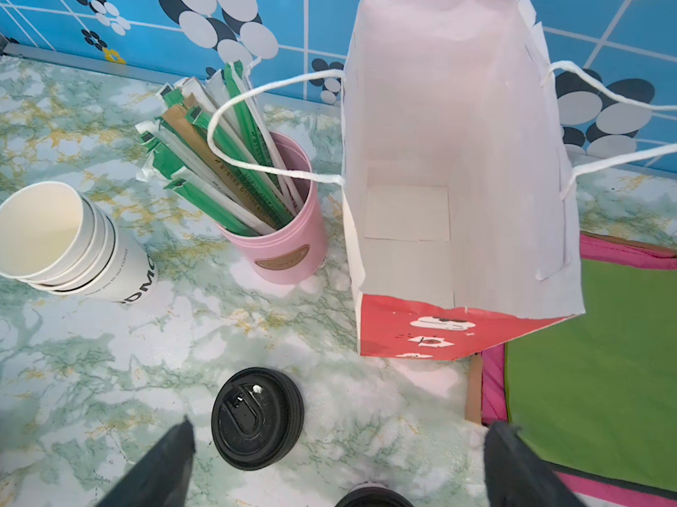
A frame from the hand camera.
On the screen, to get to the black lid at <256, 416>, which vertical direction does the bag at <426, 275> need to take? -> Down.
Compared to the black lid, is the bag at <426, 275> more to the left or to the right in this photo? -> Right.
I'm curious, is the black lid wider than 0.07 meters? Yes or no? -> Yes.
